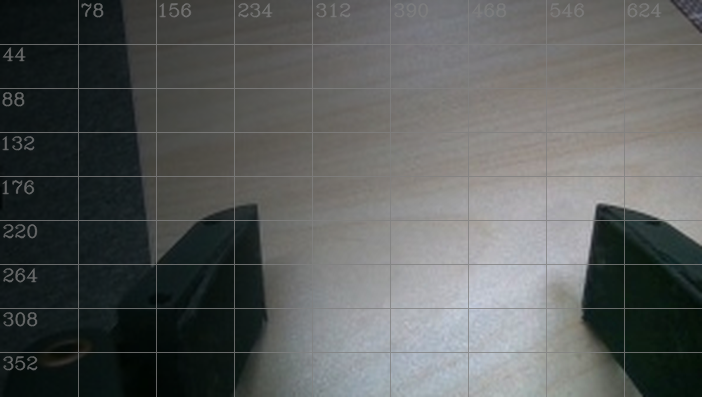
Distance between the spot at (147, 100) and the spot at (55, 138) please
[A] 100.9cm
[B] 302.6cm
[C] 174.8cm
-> [A] 100.9cm
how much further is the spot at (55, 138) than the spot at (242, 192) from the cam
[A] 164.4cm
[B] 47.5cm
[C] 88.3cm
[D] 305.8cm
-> [C] 88.3cm
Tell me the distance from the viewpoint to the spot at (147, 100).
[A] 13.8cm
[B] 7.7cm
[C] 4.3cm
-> [A] 13.8cm
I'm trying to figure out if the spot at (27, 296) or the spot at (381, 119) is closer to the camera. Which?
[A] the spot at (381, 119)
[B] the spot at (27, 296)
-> [A] the spot at (381, 119)
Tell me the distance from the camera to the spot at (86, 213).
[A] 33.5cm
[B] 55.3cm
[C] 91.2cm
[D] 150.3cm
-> [C] 91.2cm
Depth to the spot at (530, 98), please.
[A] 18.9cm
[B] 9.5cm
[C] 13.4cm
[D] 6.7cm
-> [C] 13.4cm
